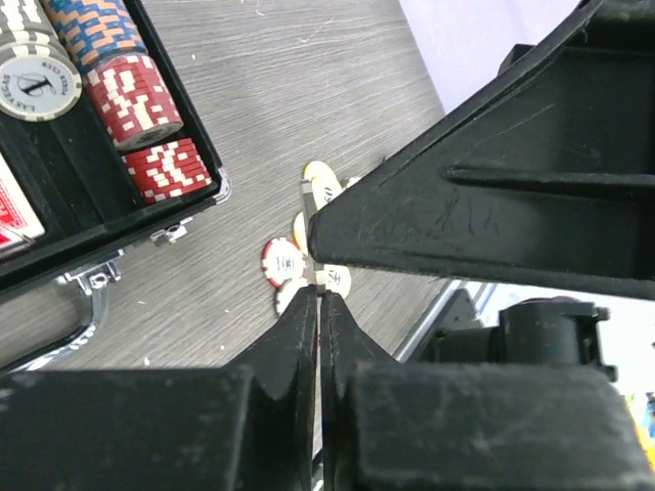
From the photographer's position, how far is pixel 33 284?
0.18 m

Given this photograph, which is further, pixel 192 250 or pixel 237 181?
pixel 237 181

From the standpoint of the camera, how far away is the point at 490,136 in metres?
0.10

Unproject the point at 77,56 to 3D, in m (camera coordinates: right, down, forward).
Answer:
(-0.126, -0.095, 0.220)

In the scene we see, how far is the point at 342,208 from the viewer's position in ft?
0.35

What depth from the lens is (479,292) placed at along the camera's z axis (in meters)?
0.56

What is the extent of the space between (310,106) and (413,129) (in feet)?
0.59

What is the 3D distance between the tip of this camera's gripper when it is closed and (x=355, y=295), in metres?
0.24

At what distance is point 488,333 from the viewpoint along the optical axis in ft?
1.34

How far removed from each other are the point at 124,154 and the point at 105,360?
0.363ft

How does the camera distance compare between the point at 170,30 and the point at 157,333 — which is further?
the point at 170,30

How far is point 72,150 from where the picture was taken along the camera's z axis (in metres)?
0.23

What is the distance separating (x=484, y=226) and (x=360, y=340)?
1.54 inches

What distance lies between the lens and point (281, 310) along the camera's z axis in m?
0.32

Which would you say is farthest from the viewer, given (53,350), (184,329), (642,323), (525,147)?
(642,323)

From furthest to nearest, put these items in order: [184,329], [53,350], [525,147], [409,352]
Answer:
1. [409,352]
2. [184,329]
3. [53,350]
4. [525,147]

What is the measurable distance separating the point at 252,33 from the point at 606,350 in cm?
37.6

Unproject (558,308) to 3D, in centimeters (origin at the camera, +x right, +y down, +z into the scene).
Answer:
(18.8, 5.1, 36.0)

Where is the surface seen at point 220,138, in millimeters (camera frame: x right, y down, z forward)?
(-77, -77, 317)

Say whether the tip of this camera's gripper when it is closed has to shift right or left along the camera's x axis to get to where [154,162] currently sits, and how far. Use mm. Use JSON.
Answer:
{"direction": "left", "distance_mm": 86}

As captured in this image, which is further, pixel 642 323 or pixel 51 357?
pixel 642 323

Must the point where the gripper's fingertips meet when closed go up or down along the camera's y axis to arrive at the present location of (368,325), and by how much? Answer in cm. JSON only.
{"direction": "down", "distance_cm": 5.3}

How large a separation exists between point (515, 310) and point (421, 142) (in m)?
0.32

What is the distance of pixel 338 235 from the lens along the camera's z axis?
10.7 cm

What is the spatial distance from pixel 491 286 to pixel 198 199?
45.0cm

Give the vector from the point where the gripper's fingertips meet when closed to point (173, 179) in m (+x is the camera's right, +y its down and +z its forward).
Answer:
(-0.077, -0.053, 0.082)

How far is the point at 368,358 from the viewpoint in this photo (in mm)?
86
